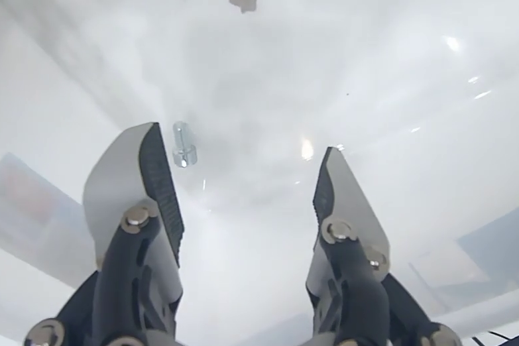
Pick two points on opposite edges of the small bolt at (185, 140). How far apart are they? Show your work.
Real size ≈ 2.5 cm
Endpoints: (185, 122), (185, 167)
Size in the image = 167 − 122 = 45 px
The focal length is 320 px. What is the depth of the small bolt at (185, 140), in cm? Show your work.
Depth = focal length × real size / size in the image = 320 × 2.5 / 45 = 17.8 cm
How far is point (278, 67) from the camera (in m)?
0.150
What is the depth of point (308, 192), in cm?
20.4
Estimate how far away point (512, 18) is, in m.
0.140
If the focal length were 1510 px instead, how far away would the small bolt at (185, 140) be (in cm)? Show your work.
Depth = focal length × real size / size in the image = 1510 × 2.5 / 45 = 83.9 cm
